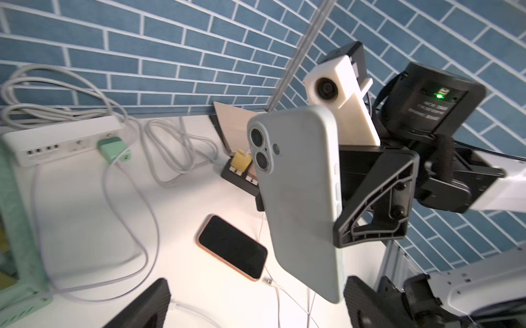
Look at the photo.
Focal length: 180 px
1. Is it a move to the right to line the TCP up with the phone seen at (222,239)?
no
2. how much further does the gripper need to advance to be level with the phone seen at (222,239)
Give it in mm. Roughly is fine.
222 mm
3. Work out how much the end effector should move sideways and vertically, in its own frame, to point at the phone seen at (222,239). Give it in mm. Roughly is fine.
left 73 mm and down 195 mm
